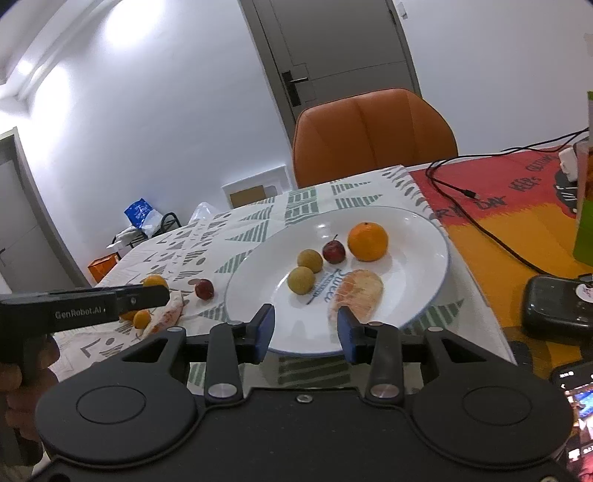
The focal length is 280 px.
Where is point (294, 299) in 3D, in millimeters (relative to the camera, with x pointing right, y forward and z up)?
(-10, 267, -53)

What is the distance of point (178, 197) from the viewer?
6.131ft

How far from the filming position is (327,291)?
0.262m

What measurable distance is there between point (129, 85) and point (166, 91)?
1.150 feet

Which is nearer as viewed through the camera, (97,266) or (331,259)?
(331,259)

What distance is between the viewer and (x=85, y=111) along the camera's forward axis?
1.492 meters

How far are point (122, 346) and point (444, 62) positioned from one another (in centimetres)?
150.5

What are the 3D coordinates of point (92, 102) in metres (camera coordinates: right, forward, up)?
(-1.658, 1.461, 1.113)

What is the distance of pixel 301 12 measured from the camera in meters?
1.223

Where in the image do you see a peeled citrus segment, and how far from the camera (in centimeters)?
(357, 293), 22.2 centimeters

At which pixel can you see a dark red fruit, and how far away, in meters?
(334, 251), 0.287 meters

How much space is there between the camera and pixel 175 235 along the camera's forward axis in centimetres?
58.6

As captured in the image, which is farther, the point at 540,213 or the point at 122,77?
the point at 122,77

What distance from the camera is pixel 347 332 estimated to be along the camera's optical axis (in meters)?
0.101

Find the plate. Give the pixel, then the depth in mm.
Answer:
(426, 237), 236 mm

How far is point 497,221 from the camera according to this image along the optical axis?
27.5 cm

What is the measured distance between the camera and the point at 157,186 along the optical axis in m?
1.830

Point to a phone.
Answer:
(578,393)

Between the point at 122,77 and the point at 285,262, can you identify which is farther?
the point at 122,77

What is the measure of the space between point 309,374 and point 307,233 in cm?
17.4

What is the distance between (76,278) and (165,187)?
1.549 metres

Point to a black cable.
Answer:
(481,225)
